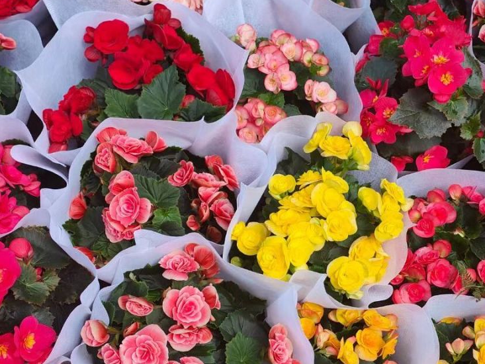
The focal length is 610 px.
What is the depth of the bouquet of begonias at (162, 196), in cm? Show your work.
Edge pixels: (68, 208), (236, 207)
Real span ≈ 31.4 cm
Span in the image = √((236 - 68)² + (208 - 207)²) = 168 px
Distance = focal length × real span / span in the image = 610 × 31.4 / 168 = 114.0 cm
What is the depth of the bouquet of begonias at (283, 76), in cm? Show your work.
Edge pixels: (249, 24), (249, 143)
Real span ≈ 27.0 cm
Span in the image = 143 - 24 = 119 px
Distance = focal length × real span / span in the image = 610 × 27.0 / 119 = 138.4 cm
